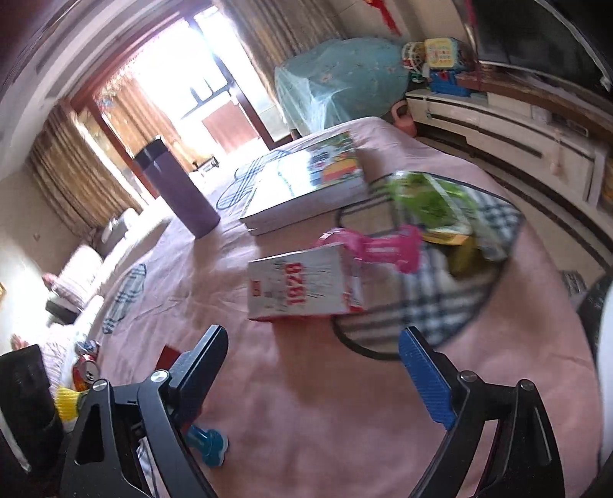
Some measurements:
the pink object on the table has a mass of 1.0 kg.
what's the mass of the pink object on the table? the pink object has a mass of 1.0 kg.
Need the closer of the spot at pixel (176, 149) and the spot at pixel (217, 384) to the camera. the spot at pixel (217, 384)
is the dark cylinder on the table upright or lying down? upright
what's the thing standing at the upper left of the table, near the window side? it's a dark purple cylinder that looks like a bottle or tumbler.
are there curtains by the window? yes, there are tan curtains hanging by the window.
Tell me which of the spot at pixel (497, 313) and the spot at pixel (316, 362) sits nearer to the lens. the spot at pixel (497, 313)
